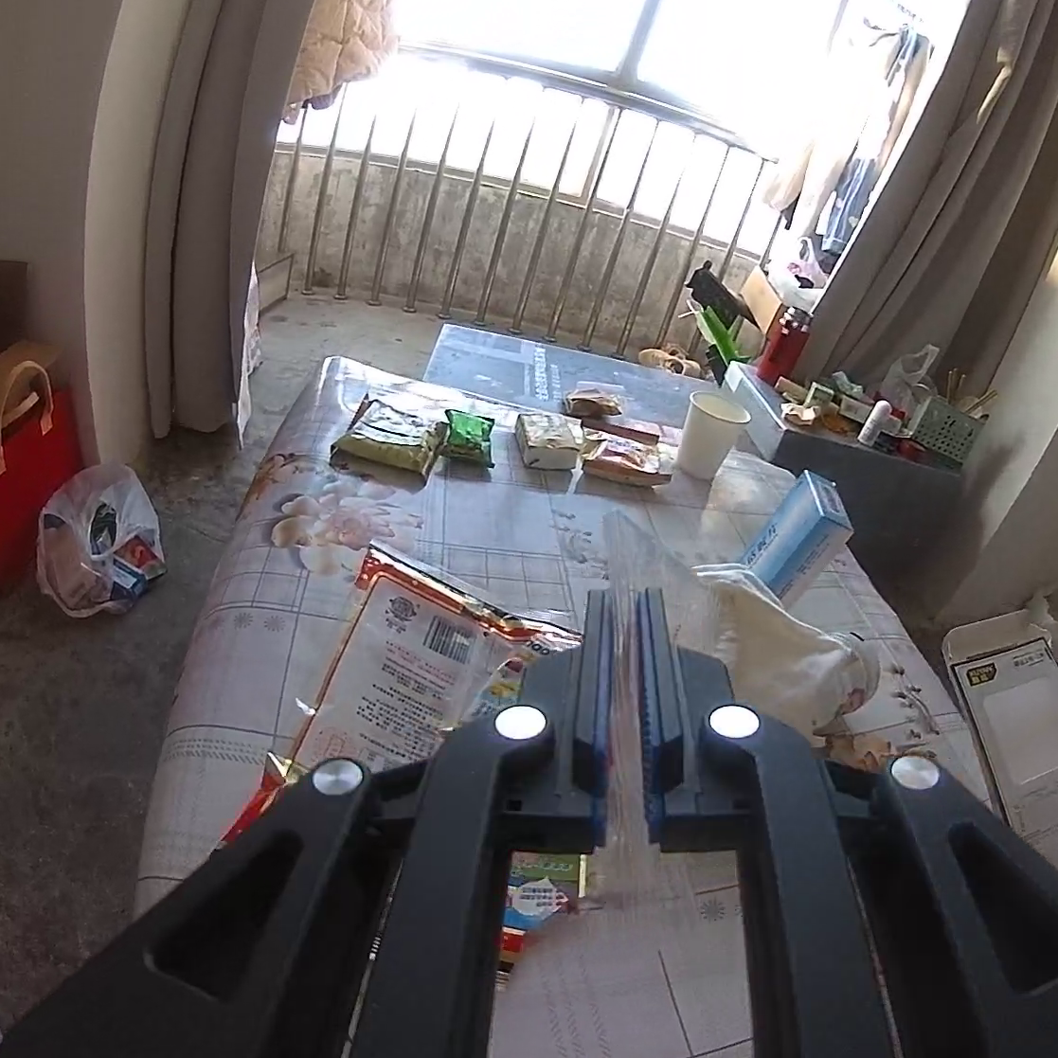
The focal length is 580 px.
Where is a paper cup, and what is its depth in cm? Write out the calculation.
Location: (710, 429)
Edge pixels: (687, 472), (725, 398)
Size in pixels = sqrt((725 - 687)^2 + (472 - 398)^2) = 83 px
Real size ≈ 9.8 cm
Distance = focal length * real size / size in pixels = 580 * 9.8 / 83 = 68.5 cm
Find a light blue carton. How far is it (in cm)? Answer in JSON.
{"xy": [811, 528], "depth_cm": 40.6}
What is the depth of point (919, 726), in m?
0.416
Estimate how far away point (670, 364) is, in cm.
224.7
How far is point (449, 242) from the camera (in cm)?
209.3
